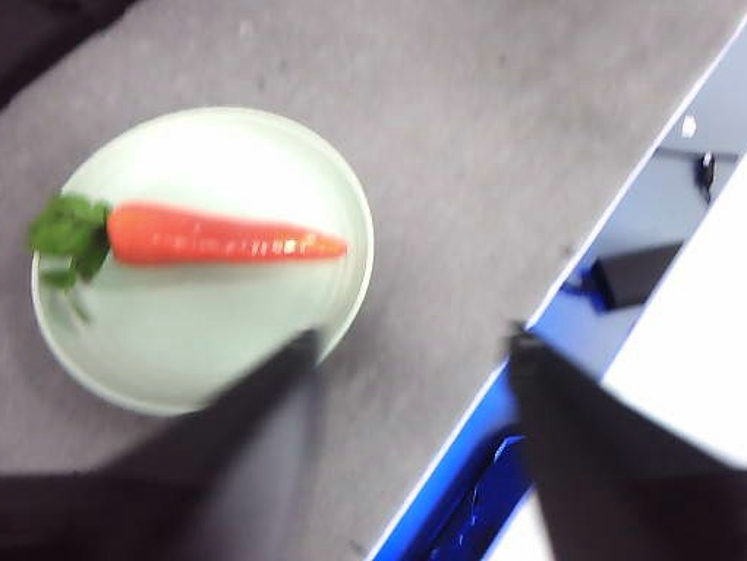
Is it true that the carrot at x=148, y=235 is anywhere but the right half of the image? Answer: yes
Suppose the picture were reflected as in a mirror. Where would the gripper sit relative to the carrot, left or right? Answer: left
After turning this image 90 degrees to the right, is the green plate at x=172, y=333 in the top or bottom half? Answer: top
